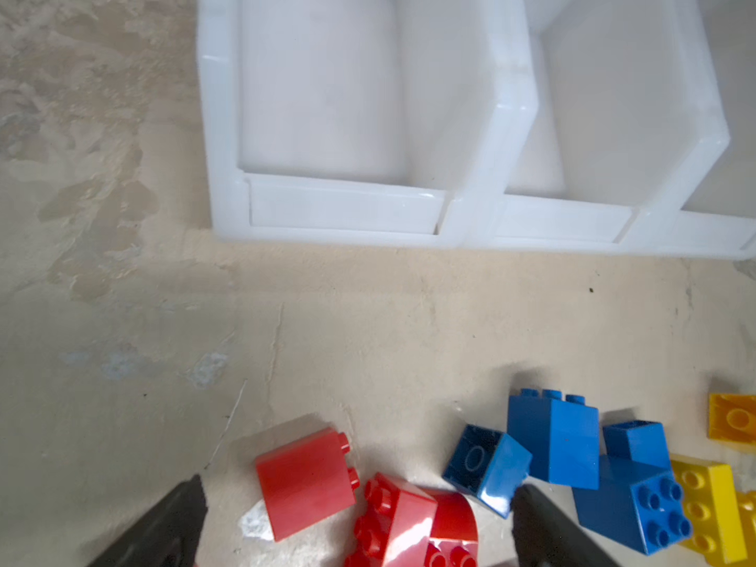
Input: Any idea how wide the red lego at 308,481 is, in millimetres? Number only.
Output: 38
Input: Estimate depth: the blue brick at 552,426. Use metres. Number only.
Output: 0.179
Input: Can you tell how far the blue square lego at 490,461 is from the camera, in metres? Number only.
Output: 0.174
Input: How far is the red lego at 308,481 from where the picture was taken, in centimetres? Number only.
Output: 15.8
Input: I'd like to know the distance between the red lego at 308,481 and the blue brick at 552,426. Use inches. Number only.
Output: 4.9
